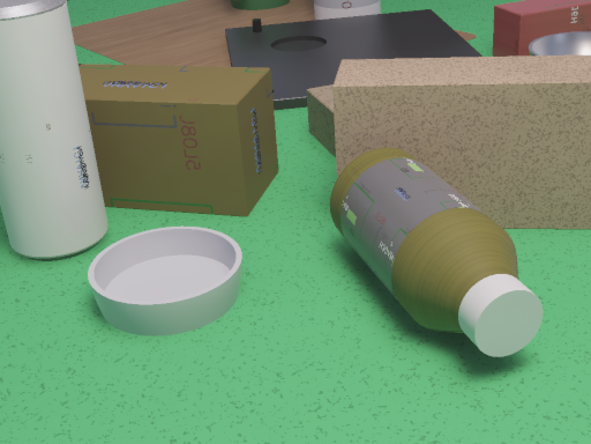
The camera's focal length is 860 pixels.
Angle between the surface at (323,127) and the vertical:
0 deg
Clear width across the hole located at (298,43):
50 mm
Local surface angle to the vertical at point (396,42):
90 deg
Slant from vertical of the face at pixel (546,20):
0 deg
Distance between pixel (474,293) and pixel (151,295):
159 mm
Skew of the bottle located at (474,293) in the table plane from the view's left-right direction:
71 deg
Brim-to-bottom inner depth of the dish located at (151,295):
14 mm
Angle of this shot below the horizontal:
27 deg
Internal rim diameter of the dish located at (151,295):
67 mm
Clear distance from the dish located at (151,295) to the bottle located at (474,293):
50 mm
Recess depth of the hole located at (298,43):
4 mm
